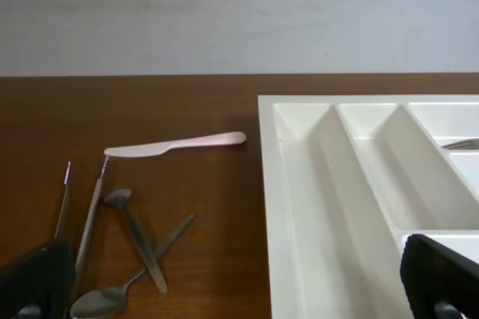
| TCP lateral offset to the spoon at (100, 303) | 10.5 centimetres left |
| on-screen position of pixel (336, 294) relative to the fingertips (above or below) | below |
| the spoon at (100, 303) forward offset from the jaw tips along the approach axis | 10.5 centimetres |
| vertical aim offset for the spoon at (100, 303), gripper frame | 15.7 centimetres down |
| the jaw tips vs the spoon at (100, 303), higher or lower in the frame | higher |
